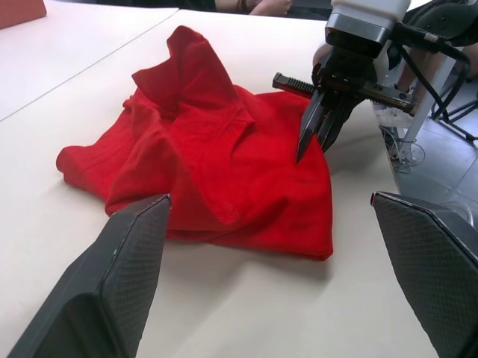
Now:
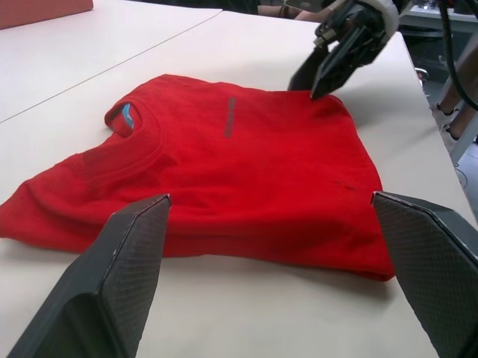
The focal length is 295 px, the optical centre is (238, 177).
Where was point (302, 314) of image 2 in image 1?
[252, 289]
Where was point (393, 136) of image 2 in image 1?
hidden
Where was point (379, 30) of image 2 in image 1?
moved
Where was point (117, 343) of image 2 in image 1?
on the gripper
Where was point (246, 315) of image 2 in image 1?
[206, 294]
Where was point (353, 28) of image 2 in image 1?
moved
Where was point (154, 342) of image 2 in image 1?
hidden
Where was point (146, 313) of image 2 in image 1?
on the gripper
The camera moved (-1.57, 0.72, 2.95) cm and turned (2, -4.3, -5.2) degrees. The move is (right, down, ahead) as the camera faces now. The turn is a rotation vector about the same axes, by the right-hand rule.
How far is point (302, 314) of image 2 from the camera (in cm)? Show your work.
Match in image 1: (252, 289)
Lens distortion: small
Without the rotation = (252, 289) rotated by (-2, 4.3, 5.2) degrees = (264, 303)
Shift in x = 264 - 302 = -38 px
Pixels from centre = 264 - 238 = 26 px
Depth = (focal length * move right - pixels from centre * move ahead) / shift = (295 * (-1.57) - 26 * 2.95) / (-38) = (-463.15 - 76.7) / (-38) = -539.85 / (-38) = 14.2 cm
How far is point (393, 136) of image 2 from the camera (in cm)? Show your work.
Match in image 1: hidden, so can't triangulate
Estimated depth: about 27.2 cm
